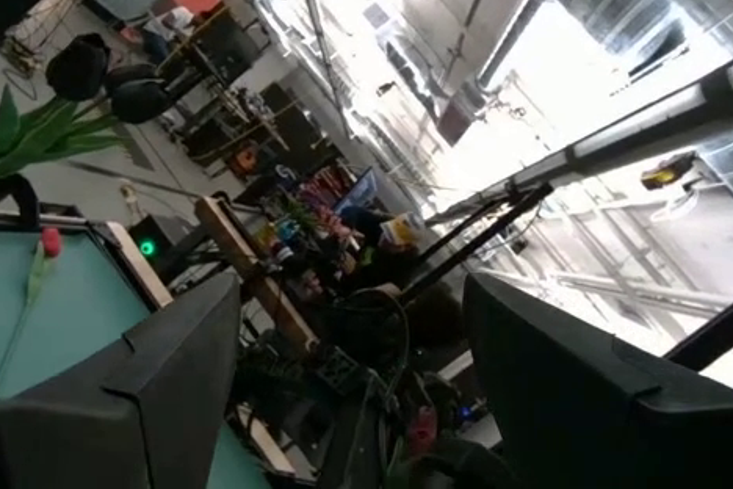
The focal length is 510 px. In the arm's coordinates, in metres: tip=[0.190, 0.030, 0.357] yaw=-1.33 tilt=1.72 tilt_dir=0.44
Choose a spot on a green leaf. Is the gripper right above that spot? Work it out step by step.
Green leaf: at (3, 130)
Where the gripper would land: below the picture
Gap right in the picture ≈ -0.178 m
Gap up in the picture ≈ 0.241 m
Picture right, in the arm's axes = (cos(yaw), sin(yaw)) = (cos(-1.33), sin(-1.33)) = (0.238, -0.971)
Picture up, in the arm's axes = (-sin(yaw), cos(yaw)) = (0.971, 0.238)
Move = gap right × picture right + gap up × picture up = -0.178 × (0.238, -0.971) + 0.241 × (0.971, 0.238) = (0.192, 0.230) m
New position = tip + move = (0.190, 0.030) + (0.192, 0.230) = (0.382, 0.260) m
Length of the move = √(0.192² + 0.230²) = 0.300 m
Lined up (within 0.02 m)? 0.300 ≥ 0.02, so no
